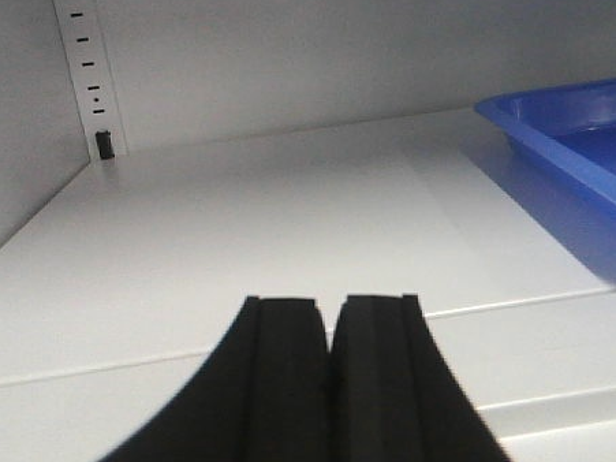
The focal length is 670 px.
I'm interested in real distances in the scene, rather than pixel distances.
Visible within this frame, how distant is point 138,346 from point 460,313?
12.0 centimetres

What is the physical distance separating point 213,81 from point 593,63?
0.329 m

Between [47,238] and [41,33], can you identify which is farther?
[41,33]

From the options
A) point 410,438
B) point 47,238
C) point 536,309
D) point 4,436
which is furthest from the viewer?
point 47,238

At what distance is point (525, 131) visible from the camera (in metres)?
0.351

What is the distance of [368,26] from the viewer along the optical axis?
21.68 inches

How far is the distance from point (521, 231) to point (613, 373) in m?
0.109

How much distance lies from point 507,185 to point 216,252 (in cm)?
16.1

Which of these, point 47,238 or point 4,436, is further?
point 47,238

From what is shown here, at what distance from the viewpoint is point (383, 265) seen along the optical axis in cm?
29.4

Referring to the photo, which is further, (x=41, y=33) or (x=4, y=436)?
(x=41, y=33)

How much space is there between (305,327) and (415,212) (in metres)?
0.240

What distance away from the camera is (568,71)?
22.55 inches

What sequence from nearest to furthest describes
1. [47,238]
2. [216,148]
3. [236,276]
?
[236,276], [47,238], [216,148]

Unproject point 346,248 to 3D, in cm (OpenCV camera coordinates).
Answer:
(1.8, 0.8, 31.9)

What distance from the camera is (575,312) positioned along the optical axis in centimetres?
23.6

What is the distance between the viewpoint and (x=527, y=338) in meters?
0.225

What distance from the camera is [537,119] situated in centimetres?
43.2

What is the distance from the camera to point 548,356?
214mm

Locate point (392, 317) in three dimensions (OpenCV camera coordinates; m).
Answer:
(0.014, 0.014, 0.114)

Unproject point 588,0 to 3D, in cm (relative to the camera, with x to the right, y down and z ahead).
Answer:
(23.8, -19.5, 55.3)

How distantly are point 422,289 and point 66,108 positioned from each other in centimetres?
37.1

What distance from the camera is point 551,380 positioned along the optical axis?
0.666ft
